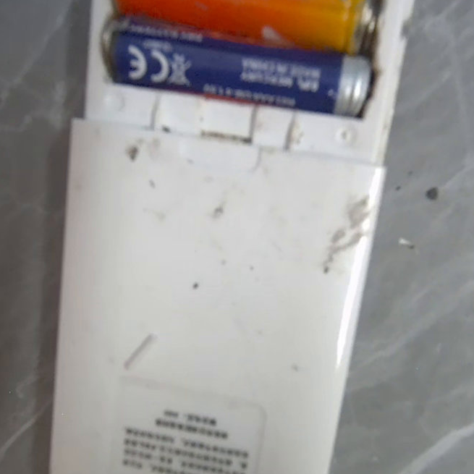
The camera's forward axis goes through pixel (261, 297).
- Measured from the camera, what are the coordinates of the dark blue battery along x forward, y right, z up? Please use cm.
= 8.1, -0.2, 3.5
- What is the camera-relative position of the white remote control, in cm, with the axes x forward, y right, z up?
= 8.7, -0.7, -0.4
